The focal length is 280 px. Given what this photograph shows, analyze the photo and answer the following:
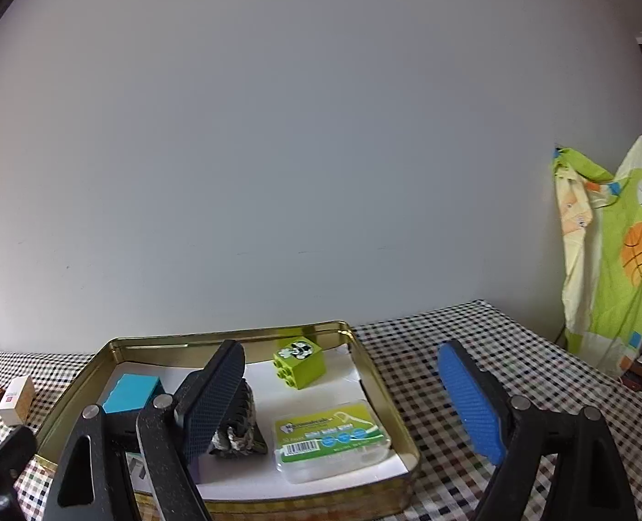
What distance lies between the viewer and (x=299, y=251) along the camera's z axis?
325 millimetres

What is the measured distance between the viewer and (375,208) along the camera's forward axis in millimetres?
335

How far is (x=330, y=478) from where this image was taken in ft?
0.461

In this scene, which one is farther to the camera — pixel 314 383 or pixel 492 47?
pixel 492 47

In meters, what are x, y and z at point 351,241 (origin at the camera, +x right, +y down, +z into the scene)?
(0.037, -0.023, 0.336)

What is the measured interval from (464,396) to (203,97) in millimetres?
348

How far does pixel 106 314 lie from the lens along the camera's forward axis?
0.932ft

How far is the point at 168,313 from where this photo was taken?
11.97 inches

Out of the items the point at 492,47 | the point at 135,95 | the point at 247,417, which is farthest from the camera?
the point at 492,47

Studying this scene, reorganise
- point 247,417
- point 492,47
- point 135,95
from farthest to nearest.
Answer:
point 492,47
point 135,95
point 247,417

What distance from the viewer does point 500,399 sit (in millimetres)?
65

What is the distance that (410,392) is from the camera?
8.90 inches

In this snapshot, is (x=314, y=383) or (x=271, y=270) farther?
(x=271, y=270)

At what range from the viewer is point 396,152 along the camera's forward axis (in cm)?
32.6

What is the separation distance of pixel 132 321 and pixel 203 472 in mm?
229

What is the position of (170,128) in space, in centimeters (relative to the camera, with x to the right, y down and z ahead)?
(-17.3, -14.9, 26.2)

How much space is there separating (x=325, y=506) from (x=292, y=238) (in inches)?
10.54

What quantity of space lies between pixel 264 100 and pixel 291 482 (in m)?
0.353

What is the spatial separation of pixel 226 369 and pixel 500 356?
286mm

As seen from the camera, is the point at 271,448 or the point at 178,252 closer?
the point at 271,448

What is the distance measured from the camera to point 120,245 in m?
0.275

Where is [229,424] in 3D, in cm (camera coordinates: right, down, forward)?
(-5.8, 10.0, 14.7)

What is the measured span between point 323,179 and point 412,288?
0.188 m
